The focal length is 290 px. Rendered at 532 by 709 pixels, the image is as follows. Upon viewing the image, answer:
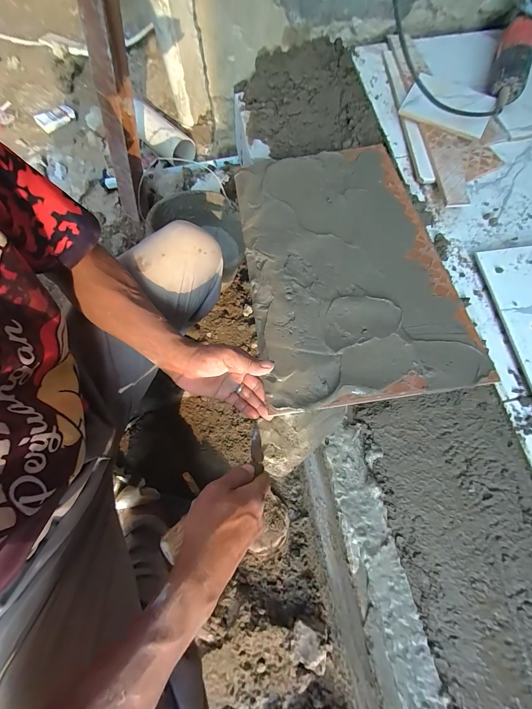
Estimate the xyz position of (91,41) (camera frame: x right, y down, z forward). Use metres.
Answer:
(-0.312, -0.562, 0.498)

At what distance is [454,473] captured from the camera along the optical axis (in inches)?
16.82

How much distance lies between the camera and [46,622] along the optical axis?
0.284 m

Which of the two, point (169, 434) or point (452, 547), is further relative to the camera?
point (169, 434)

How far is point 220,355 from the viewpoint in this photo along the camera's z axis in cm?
34.4

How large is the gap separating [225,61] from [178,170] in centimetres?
28.2

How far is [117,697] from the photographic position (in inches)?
7.37

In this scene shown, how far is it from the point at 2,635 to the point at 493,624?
0.561 meters

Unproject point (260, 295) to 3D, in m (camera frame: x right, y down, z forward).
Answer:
(-0.009, -0.091, 0.433)

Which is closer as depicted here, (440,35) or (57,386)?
(57,386)

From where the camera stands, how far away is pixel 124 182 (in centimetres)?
72.1

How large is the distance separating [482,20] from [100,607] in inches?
53.62

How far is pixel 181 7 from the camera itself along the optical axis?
0.613 metres

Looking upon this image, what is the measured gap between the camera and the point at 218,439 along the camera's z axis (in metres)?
0.670

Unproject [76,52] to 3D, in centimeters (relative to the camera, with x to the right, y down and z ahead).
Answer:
(-67.3, -107.5, 98.9)

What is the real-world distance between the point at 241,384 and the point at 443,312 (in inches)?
12.00

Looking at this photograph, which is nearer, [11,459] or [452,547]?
[11,459]

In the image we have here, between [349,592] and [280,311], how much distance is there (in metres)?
0.423

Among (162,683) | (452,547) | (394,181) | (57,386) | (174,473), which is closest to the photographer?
(162,683)

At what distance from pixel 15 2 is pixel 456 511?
2.174 m

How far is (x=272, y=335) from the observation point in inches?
16.08

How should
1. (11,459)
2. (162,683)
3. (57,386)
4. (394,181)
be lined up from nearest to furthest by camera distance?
(162,683), (11,459), (57,386), (394,181)

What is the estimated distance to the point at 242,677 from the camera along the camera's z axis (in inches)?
21.21
